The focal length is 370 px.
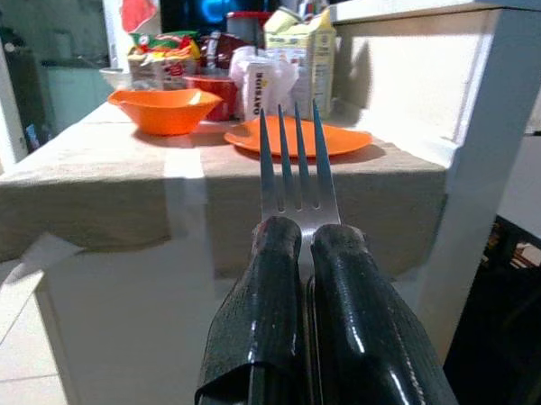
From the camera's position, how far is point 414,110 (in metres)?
0.590

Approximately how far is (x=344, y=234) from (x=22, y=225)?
43.5 centimetres

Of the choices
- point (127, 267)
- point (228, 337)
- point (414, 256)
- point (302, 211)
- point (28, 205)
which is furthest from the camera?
point (414, 256)

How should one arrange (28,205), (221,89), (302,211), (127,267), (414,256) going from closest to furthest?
(302,211)
(28,205)
(127,267)
(414,256)
(221,89)

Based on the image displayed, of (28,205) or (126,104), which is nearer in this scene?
(28,205)

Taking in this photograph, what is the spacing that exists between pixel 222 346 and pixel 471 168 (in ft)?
1.747

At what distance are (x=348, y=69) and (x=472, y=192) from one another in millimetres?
439

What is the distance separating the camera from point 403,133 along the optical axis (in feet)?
1.997

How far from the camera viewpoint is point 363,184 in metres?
0.479

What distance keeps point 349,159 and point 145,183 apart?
277 millimetres

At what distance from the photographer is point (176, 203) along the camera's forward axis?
44.2 centimetres

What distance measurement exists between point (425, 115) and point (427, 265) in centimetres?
23.6

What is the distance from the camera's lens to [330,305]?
0.219ft

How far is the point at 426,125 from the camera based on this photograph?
0.560m

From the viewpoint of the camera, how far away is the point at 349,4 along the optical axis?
73.4 cm

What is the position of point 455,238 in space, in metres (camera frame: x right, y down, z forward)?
(0.286, 0.055, 0.554)

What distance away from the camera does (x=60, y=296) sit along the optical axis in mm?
477

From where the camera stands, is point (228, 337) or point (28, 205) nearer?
point (228, 337)

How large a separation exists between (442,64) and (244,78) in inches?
13.47

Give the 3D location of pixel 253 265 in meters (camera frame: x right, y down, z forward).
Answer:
(-0.003, 0.013, 0.077)

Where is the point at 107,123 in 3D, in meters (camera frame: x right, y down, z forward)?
(-0.299, -0.145, 0.673)

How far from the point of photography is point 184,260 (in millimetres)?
486

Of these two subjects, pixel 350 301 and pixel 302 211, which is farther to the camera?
pixel 302 211
